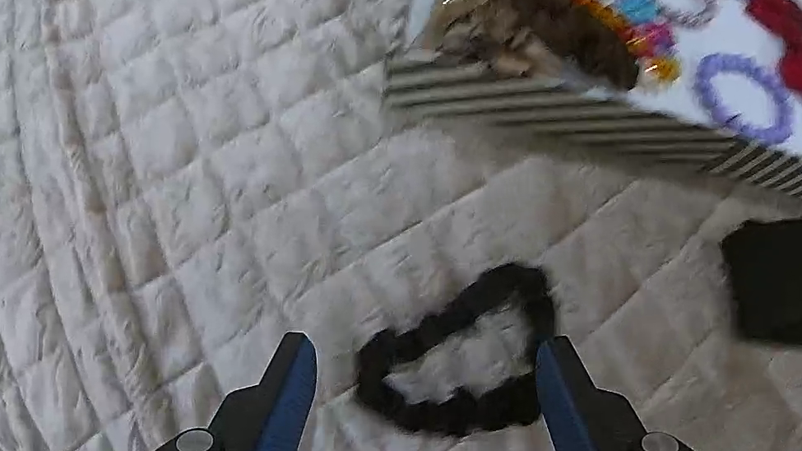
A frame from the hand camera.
Prompt: Should the striped tray near 428,88 go down or up in the frame in order to reach the black scrunchie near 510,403?
(1) down
(2) up
Response: (1)

Prompt: Is the black scrunchie less wide than 5.4 cm?
(1) No
(2) Yes
Response: (2)

